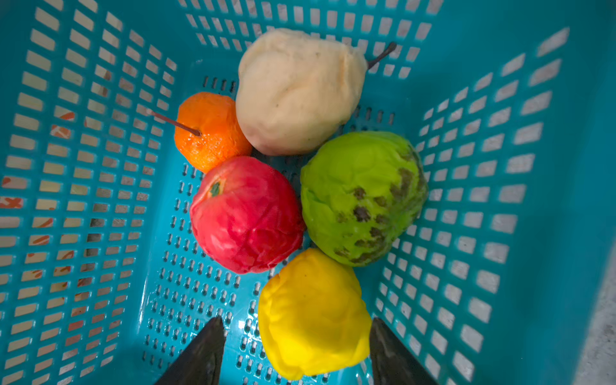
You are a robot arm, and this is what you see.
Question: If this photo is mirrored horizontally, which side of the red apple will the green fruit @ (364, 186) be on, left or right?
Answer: Left.

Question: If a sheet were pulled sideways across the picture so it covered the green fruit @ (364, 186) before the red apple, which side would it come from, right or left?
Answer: Right.

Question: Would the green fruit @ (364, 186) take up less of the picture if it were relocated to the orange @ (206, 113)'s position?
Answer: Yes.

